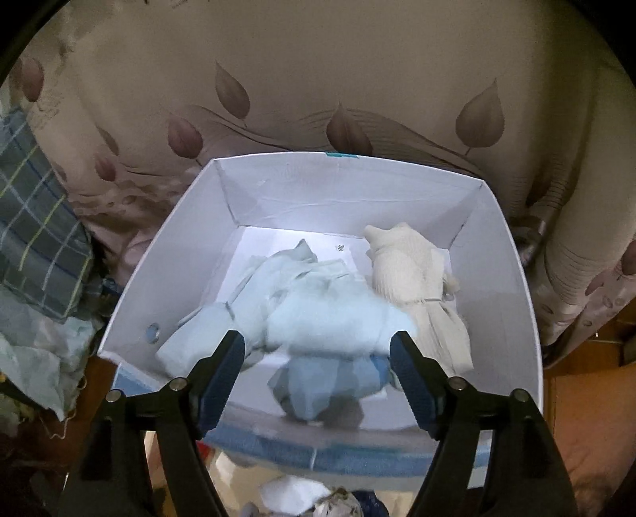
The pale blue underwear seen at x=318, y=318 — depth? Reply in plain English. In camera coordinates, the pale blue underwear seen at x=318, y=318 has a depth of 162mm.
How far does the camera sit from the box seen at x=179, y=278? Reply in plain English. The depth at the box seen at x=179, y=278 is 209mm.
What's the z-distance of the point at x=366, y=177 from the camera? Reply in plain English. The camera sees the point at x=366, y=177 at a depth of 230mm.
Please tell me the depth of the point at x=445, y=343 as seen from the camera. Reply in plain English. Relative to the camera, the point at x=445, y=343 sits at a depth of 154mm.
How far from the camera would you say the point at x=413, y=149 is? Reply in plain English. The estimated depth of the point at x=413, y=149 from the camera is 241mm.
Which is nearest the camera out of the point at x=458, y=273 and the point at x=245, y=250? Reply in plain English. In the comparison between the point at x=458, y=273 and the point at x=245, y=250, the closer to the camera is the point at x=458, y=273.
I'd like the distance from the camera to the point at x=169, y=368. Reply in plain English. The point at x=169, y=368 has a depth from the camera of 169mm.
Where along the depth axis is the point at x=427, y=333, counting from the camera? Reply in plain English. Relative to the camera, the point at x=427, y=333 sits at a depth of 166mm.
